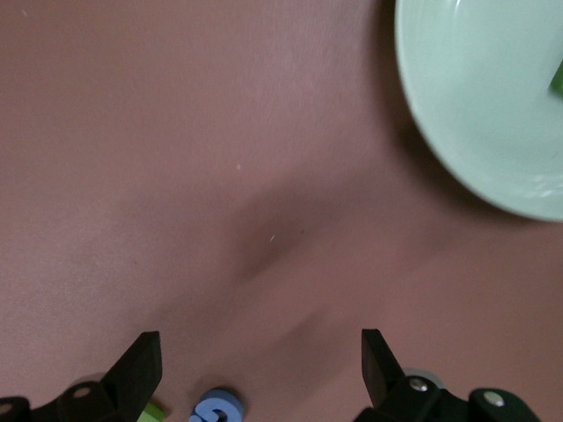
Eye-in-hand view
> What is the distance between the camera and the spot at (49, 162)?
Approximately 18.6 cm.
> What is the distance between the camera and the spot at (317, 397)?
Approximately 22.0 cm.
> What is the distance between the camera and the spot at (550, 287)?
Approximately 21.3 cm.
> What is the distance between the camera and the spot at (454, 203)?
Approximately 20.0 cm.
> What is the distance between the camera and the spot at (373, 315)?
Approximately 21.1 cm.
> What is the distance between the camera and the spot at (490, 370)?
Approximately 22.3 cm.
